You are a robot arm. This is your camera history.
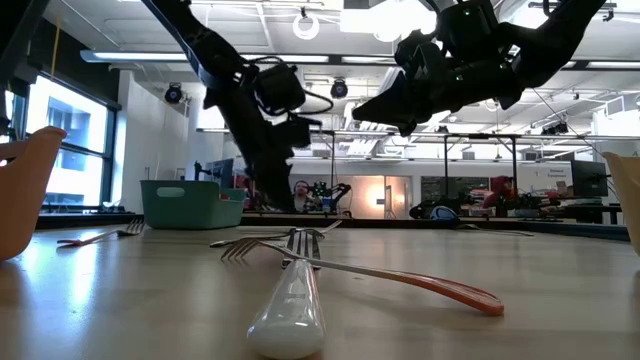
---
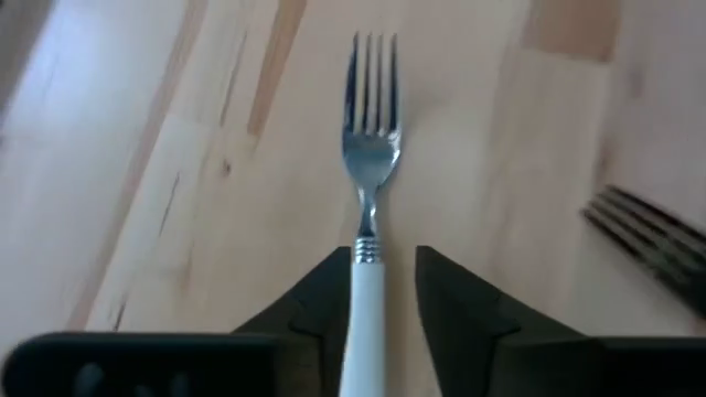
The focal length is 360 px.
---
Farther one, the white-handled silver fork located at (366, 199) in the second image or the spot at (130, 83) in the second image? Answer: the spot at (130, 83) in the second image
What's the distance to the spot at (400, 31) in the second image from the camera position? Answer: 151 millimeters
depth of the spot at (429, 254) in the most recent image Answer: 99 millimeters
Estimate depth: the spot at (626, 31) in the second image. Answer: 146 millimeters
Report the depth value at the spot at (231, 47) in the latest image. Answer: 154 millimeters
